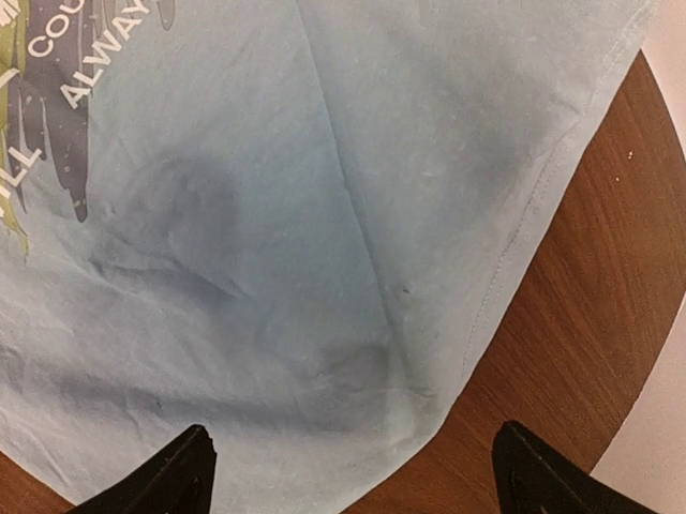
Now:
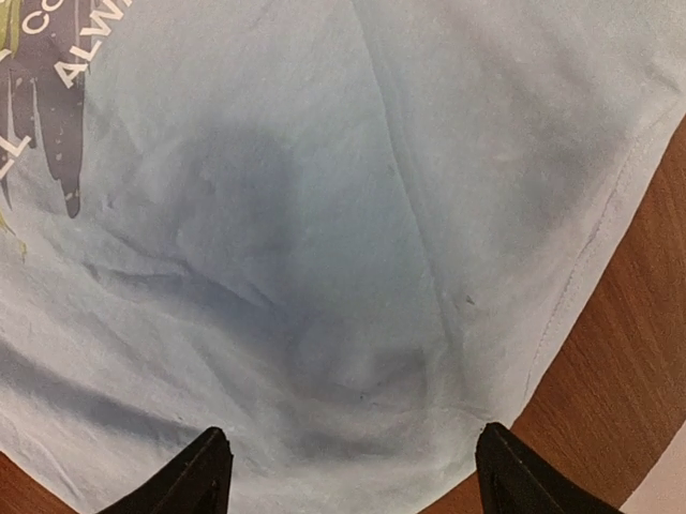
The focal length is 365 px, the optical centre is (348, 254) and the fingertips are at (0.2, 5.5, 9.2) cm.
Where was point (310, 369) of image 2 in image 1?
[275, 352]
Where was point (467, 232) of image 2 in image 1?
[401, 235]
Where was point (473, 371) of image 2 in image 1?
[413, 352]
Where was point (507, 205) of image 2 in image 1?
[433, 211]
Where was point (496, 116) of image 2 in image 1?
[424, 139]
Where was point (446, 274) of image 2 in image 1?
[386, 270]
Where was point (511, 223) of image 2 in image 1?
[437, 226]
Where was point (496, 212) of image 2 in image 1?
[424, 218]
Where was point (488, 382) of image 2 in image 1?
[427, 362]
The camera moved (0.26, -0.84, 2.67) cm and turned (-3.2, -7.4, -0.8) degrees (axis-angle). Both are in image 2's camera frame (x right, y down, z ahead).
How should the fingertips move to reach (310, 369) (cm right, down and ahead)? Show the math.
Same point in image 1: (275, 352)
Lens distortion: small
Corrected for the turn = (275, 352) rotated by (3.2, 7.4, 0.8) degrees = (323, 328)
Disparity in y = 328 - 369 = -41 px
Pixels from centre = 328 - 254 = 74 px
Depth = (focal length · move down - pixels from centre · move ahead) / disparity = (365 · (-0.84) - 74 · 2.67) / (-41) = (-306.6 - 197.58) / (-41) = -504.18 / (-41) = 12.3 cm
Right of the camera = (x - centre x) · depth / focal length = (310 - 348) · 12.3 / 365 = -1.3 cm
Down from the camera = (y - centre y) · depth / focal length = (369 - 254) · 12.3 / 365 = 3.9 cm
From the fingertips = (right, down, depth) - fingertips = (-1.3, 3.9, 12.3) - (0.2, 5.5, 9.2) = (-1.5, -1.6, 3.1) cm
Between the fingers? no
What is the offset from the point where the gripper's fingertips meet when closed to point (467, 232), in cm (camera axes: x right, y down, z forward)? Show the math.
Same point in image 1: (401, 235)
Lens distortion: small
Corrected for the turn = (401, 235) rotated by (3.2, 7.4, 0.8) degrees = (451, 215)
Disparity in y = 215 - 232 = -17 px
Pixels from centre = 215 - 254 = -39 px
Depth = (focal length · move down - pixels from centre · move ahead) / disparity = (365 · (-0.84) - (-39) · 2.67) / (-17) = (-306.6 - (-104.13)) / (-17) = -202.47 / (-17) = 11.9 cm
Right of the camera ≈ 4.1 cm
Down from the camera ≈ -0.7 cm
From the fingertips = (right, down, depth) - fingertips = (4.1, -0.7, 11.9) - (0.2, 5.5, 9.2) = (3.9, -6.2, 2.7) cm
Between the fingers? no
